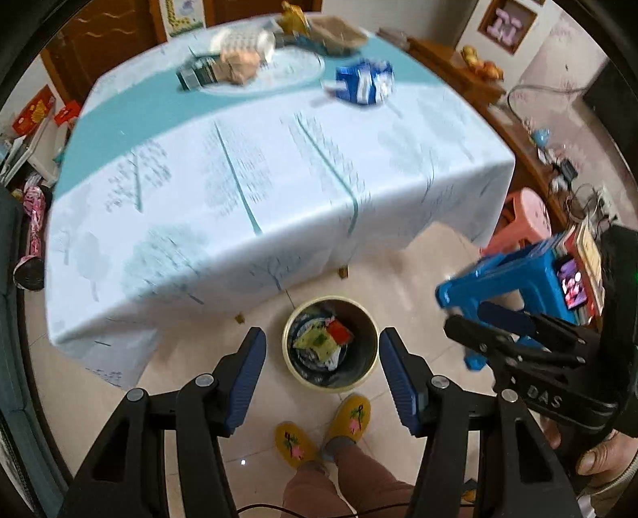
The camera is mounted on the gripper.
> Is the crumpled wad near [240, 65] at a shallower depth than the red packet near [340, 331]?
Yes
> depth of the green wrapper near [314, 341]
In cm, please. Use a full sentence.
In this image, the depth of the green wrapper near [314, 341] is roughly 72.5 cm.
> Pixel [271, 303] is how far from the camera in cm? Use a full sentence.
In camera coordinates, pixel [271, 303] has a depth of 82.7 cm.
> If I'm looking through this camera, how far away is pixel [476, 372] in cm? Use a full sentence.
Pixel [476, 372] sits 80.3 cm from the camera.
> How far is pixel [253, 367] from where the picture was taken in cm? Use a full sentence.
Relative to the camera, pixel [253, 367] sits at a depth of 10.1 cm.
> The green wrapper near [314, 341] is how far from the red packet near [340, 331] in cm? Use a full sentence.
The vector from the red packet near [340, 331] to the green wrapper near [314, 341] has a length of 8.6 cm.
> At what distance from the camera does pixel [156, 129] appear in cm? Use a full sentence.
The depth of pixel [156, 129] is 22.8 cm.
